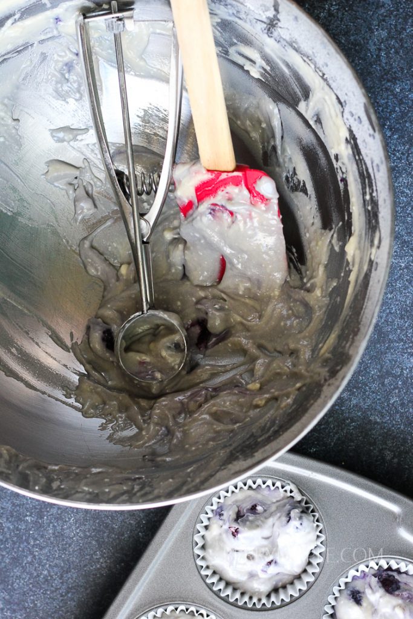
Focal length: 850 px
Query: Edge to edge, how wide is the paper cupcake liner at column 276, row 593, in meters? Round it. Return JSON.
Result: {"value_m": 0.07}
